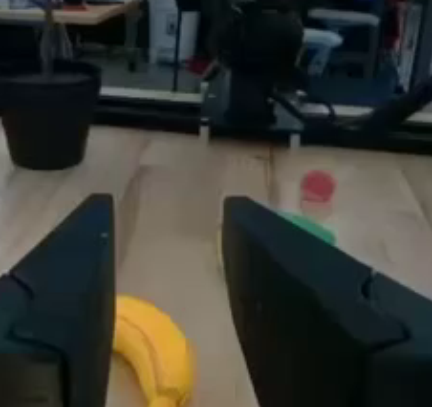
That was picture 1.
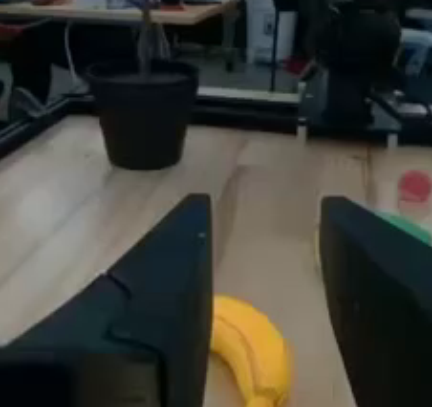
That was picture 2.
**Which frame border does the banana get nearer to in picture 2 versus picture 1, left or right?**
right

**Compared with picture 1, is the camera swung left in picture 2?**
yes

